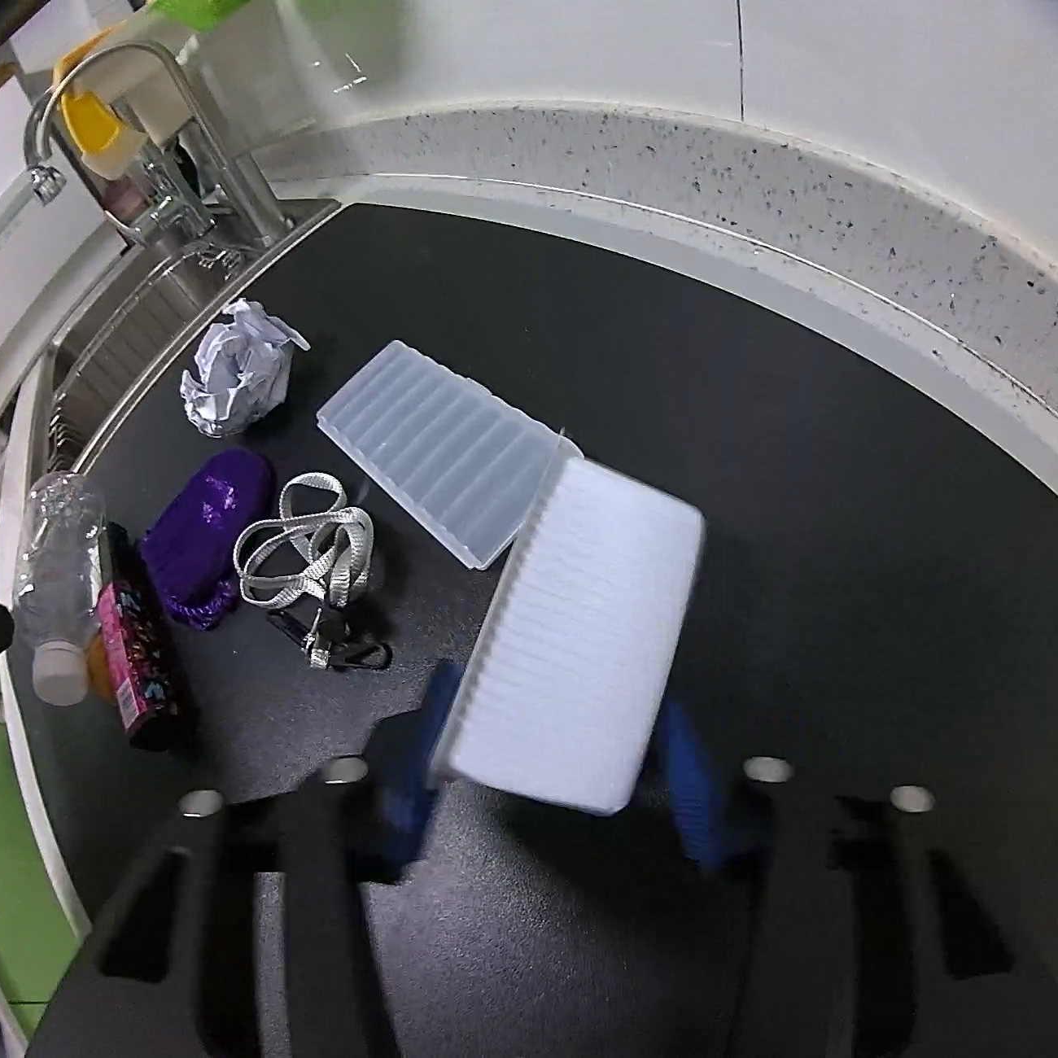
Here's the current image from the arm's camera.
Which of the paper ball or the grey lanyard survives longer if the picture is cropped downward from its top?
the grey lanyard
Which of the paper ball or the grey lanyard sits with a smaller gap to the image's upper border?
the paper ball
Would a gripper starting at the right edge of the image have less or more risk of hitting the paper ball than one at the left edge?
less
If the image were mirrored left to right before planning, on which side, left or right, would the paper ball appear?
right
